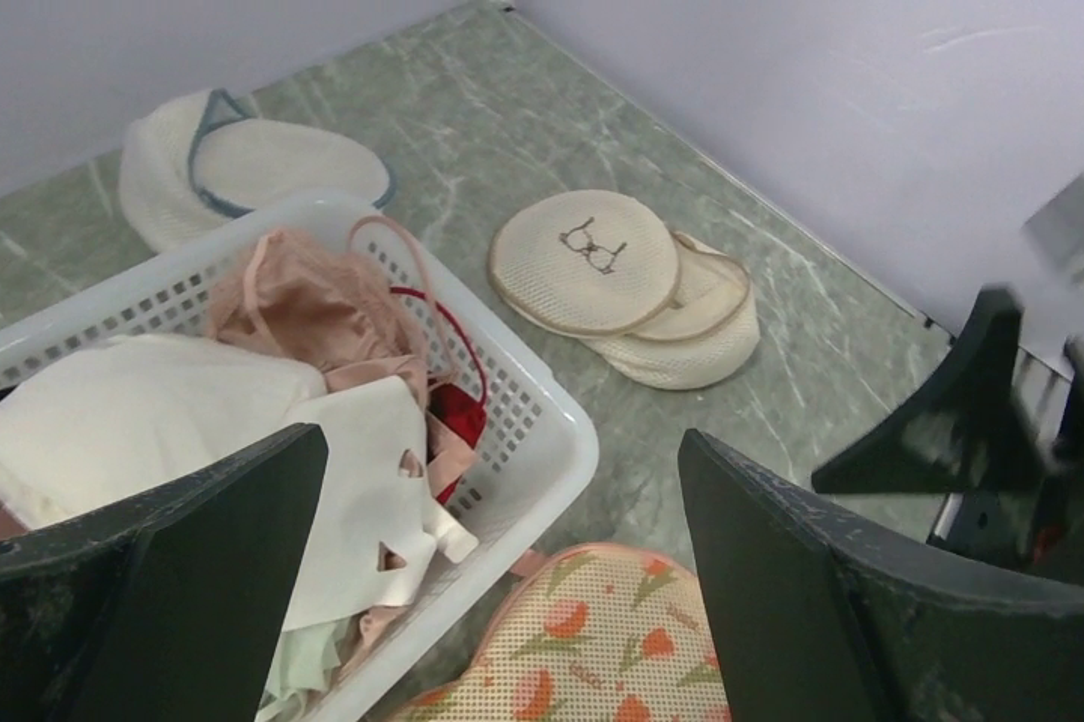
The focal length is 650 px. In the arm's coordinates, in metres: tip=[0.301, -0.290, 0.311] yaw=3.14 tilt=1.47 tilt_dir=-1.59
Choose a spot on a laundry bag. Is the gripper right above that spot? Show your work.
Laundry bag: pixel (596, 650)
Spot straight below the gripper: (429, 620)
Error right in the picture: about 0.103 m
Error up in the picture: about 0.002 m
Picture right, in the arm's axes = (cos(yaw), sin(yaw)) = (cos(3.14), sin(3.14)) = (-1.000, 0.002)
Picture up, in the arm's axes = (-sin(yaw), cos(yaw)) = (-0.002, -1.000)
Move = error right * picture right + error up * picture up = 0.103 * (-1.000, 0.002) + 0.002 * (-0.002, -1.000) = (-0.103, -0.002) m
Target = tip + move = (0.301, -0.290) + (-0.103, -0.002) = (0.198, -0.292) m
Length of the move = sqrt((-0.103)^2 + (-0.002)^2) = 0.103 m
Lined up (within 0.02 m)? 0.103 >= 0.02, so no
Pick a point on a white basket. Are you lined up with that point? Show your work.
White basket: pixel (530, 474)
Spot straight below the gripper: (429, 620)
Error right in the picture: about 0.059 m
Error up in the picture: about 0.102 m
Picture right, in the arm's axes = (cos(yaw), sin(yaw)) = (cos(3.14), sin(3.14)) = (-1.000, 0.002)
Picture up, in the arm's axes = (-sin(yaw), cos(yaw)) = (-0.002, -1.000)
Move = error right * picture right + error up * picture up = 0.059 * (-1.000, 0.002) + 0.102 * (-0.002, -1.000) = (-0.059, -0.102) m
Target = tip + move = (0.301, -0.290) + (-0.059, -0.102) = (0.242, -0.392) m
Length of the move = sqrt((-0.059)^2 + (-0.102)^2) = 0.118 m
Lined up (within 0.02 m)? 0.118 >= 0.02, so no
